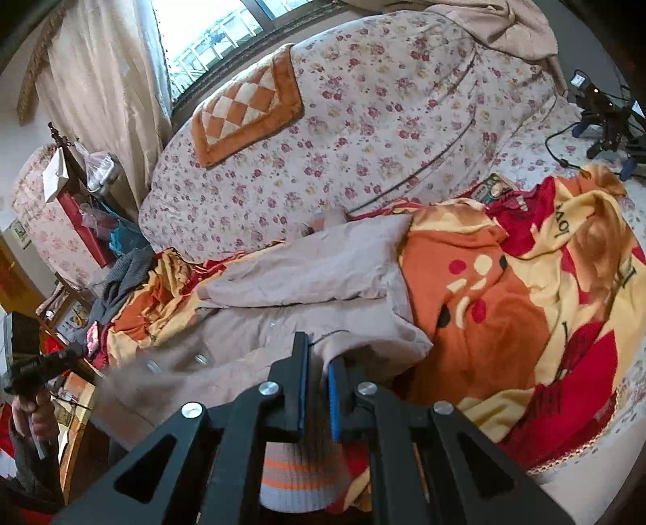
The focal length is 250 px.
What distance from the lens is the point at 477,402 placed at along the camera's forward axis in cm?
16.4

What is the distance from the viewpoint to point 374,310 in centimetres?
30.8

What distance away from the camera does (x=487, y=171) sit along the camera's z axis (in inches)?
15.78

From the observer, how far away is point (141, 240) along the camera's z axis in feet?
3.556

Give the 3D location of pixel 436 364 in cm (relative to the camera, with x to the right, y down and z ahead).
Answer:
(12.8, 9.0, 21.9)

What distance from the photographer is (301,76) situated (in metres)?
0.492

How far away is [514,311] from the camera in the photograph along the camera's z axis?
0.196 metres

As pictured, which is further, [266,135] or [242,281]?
[266,135]

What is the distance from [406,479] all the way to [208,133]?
0.863 meters

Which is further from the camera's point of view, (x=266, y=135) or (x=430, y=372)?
(x=266, y=135)

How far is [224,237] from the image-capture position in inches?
29.61

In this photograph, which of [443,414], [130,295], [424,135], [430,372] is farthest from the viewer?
[130,295]

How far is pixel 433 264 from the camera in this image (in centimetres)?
33.0

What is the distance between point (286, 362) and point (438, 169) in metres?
0.530

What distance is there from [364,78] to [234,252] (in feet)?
2.044

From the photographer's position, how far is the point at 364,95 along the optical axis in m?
0.473

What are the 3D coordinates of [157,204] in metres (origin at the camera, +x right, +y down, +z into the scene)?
(-0.670, -0.312, 0.889)

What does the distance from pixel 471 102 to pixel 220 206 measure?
77.5cm

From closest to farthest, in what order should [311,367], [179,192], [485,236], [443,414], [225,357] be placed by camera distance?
[443,414] → [311,367] → [485,236] → [225,357] → [179,192]

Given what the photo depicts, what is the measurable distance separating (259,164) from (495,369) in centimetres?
70.3

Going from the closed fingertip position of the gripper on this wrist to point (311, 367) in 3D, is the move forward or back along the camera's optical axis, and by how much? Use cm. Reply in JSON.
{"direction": "back", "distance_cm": 2.5}

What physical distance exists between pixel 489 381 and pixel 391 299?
150 mm

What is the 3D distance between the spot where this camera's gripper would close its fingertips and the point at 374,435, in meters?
0.070

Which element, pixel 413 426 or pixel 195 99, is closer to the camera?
pixel 413 426

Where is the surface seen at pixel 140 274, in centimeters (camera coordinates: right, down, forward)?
(-61.1, -0.8, 73.1)

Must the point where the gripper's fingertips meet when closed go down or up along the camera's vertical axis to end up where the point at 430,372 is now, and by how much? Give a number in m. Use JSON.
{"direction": "down", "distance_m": 0.061}

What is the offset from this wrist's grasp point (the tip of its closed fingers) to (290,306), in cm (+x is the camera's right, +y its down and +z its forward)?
(-3.5, 1.0, 25.4)
